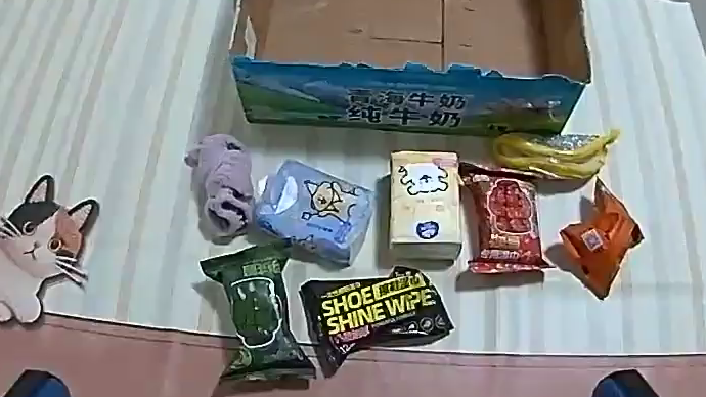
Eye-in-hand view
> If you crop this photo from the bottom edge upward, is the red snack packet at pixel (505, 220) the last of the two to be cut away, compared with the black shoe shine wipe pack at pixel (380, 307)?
Yes
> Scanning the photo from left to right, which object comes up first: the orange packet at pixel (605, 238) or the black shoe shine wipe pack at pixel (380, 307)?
The black shoe shine wipe pack
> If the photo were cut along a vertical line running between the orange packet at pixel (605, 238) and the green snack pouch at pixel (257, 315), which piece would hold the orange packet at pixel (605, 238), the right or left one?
Right
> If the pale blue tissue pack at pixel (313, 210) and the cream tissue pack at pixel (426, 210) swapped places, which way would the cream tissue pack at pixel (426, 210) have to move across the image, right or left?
Left
